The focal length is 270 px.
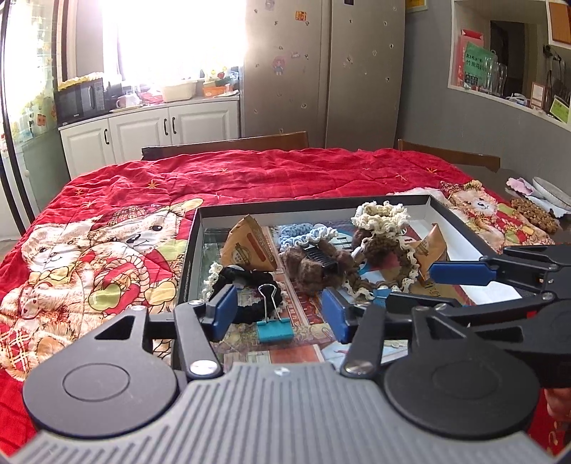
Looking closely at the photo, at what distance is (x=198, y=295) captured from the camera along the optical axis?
0.741ft

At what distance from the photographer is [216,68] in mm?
1595

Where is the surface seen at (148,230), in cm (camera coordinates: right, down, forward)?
(-17.4, 0.5, 31.4)

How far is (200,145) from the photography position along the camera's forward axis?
68.5 cm

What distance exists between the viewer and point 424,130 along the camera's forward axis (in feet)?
4.207

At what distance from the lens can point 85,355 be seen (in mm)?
53

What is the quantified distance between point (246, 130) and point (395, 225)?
122.3cm

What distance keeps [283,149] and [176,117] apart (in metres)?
1.184

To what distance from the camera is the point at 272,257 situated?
256 millimetres

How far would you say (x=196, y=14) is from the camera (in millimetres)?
1490

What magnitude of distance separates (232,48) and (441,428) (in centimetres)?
220.1

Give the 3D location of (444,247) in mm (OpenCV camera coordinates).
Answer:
(164, 20, 234)

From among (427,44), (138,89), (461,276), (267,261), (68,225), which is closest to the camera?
(461,276)

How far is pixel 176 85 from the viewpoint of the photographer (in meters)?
1.480

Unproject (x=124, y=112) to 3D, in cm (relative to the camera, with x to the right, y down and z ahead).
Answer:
(-103.9, -75.3, 140.2)

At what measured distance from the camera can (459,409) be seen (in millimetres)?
37

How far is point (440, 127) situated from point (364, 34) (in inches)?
25.57

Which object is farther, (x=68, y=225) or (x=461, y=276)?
(x=68, y=225)

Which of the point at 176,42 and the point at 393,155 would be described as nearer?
the point at 393,155

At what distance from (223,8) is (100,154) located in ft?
4.702

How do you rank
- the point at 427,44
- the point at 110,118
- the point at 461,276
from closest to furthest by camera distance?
the point at 461,276, the point at 427,44, the point at 110,118

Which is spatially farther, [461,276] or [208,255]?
[208,255]

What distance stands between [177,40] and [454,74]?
6.315 feet
